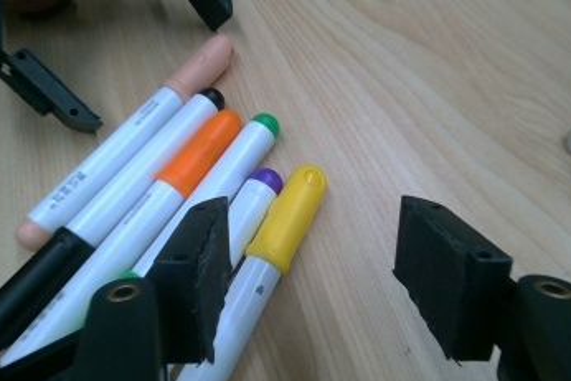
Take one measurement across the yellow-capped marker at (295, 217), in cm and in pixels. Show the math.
Actual size ≈ 1.7 cm
Edge pixels: (271, 205), (309, 225)
Size in pixels = √((309 - 271)² + (225 - 205)²) = 43 px
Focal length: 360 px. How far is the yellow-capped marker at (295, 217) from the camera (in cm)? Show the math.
Distance from the camera = focal length · actual size / size in pixels = 360 · 1.7 / 43 = 14.2 cm
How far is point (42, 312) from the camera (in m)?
0.122
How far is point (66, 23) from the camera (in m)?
0.213
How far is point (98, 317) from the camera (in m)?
0.060
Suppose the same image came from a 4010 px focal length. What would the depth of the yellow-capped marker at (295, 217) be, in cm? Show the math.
Distance from the camera = focal length · actual size / size in pixels = 4010 · 1.7 / 43 = 158.5 cm
